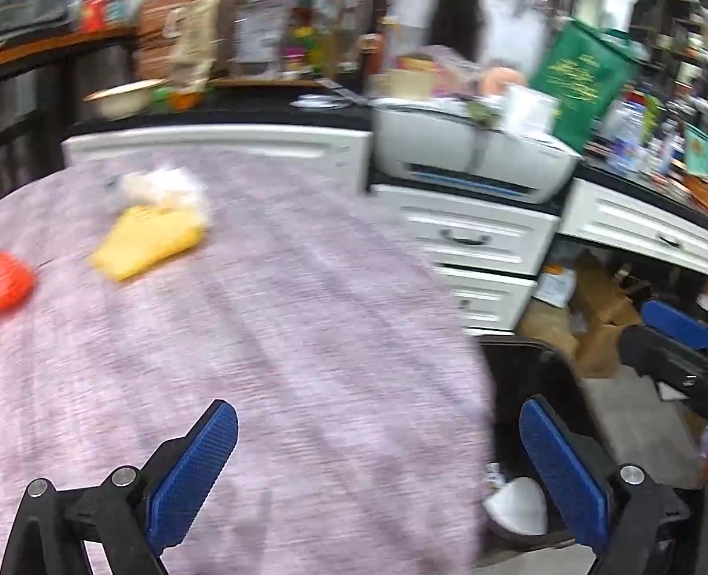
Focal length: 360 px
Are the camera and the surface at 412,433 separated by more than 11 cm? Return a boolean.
True
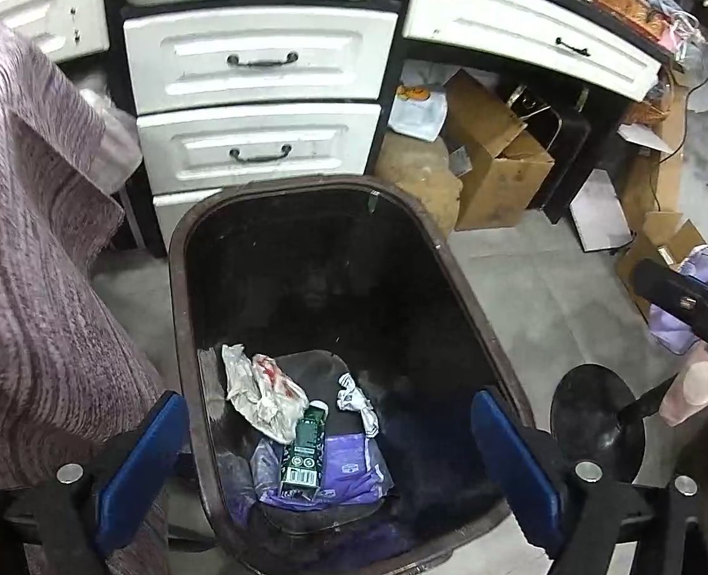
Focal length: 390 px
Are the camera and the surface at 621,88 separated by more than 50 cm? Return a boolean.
True
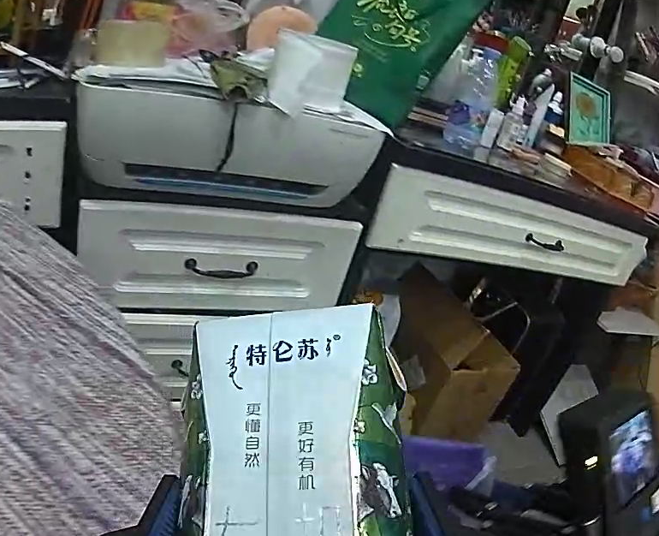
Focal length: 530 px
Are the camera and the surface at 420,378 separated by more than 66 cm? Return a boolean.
True
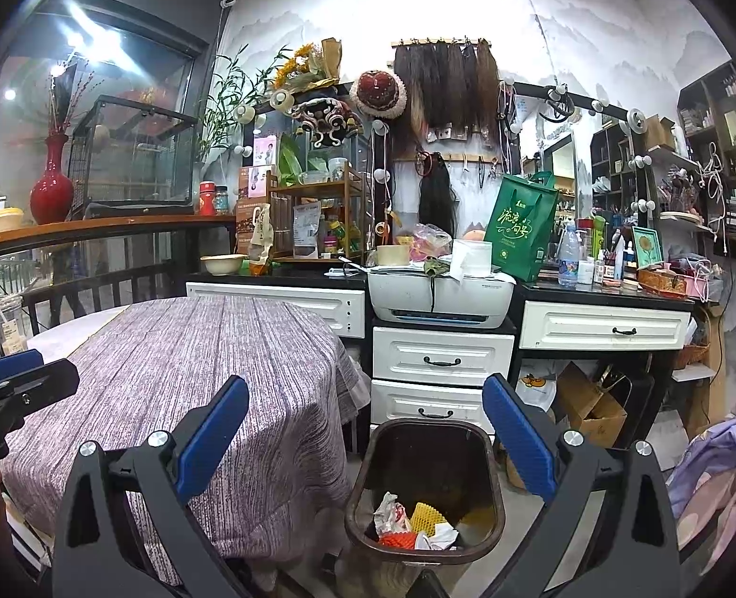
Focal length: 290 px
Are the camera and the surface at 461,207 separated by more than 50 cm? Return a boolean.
True
